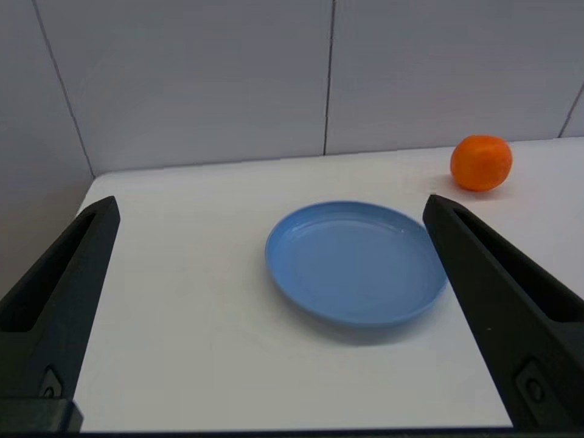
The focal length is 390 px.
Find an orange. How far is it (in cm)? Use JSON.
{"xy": [480, 162], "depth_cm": 52.1}
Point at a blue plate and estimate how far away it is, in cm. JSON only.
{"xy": [356, 269], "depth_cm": 45.1}
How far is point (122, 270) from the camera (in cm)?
48.3
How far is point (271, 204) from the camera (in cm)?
57.3
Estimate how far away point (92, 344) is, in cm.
40.1
